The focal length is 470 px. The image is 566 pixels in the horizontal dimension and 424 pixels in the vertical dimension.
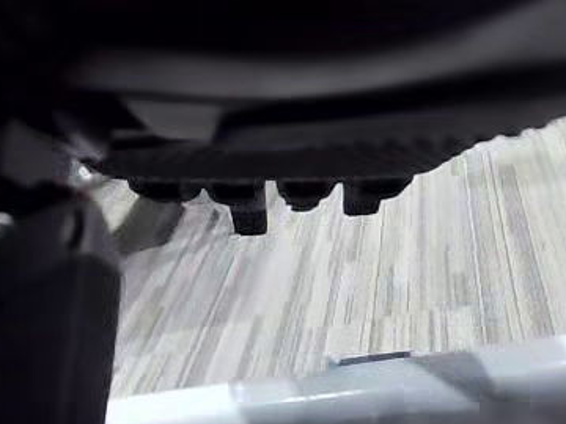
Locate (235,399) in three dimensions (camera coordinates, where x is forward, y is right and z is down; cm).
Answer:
(14.6, -1.5, 6.1)

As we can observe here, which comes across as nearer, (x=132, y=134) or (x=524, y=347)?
(x=132, y=134)

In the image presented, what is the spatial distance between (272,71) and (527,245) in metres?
0.965

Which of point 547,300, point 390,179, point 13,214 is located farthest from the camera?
point 547,300

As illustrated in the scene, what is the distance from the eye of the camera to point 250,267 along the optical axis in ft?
4.029

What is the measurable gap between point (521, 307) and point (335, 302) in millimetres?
335

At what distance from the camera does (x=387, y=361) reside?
131 millimetres

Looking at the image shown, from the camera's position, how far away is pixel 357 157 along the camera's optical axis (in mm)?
74

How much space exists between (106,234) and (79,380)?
20mm

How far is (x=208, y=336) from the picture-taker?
3.537 ft

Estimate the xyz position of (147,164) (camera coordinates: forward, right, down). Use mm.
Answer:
(70, -20, -7)

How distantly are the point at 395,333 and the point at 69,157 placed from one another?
86.5 centimetres

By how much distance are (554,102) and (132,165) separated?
0.182 feet

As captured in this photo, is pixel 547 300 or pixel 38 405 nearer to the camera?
pixel 38 405

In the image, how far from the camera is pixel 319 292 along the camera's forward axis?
1.037 metres

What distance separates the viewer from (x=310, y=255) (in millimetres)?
1159

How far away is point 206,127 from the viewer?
63mm

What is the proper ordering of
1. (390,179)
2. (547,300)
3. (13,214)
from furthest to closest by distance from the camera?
(547,300), (390,179), (13,214)

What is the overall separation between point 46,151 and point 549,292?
0.898m

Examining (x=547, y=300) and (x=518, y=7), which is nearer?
(x=518, y=7)

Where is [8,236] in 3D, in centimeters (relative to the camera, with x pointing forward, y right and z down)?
(4.9, -2.9, 0.3)

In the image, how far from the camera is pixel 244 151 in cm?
6.9

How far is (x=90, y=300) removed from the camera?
0.060 meters
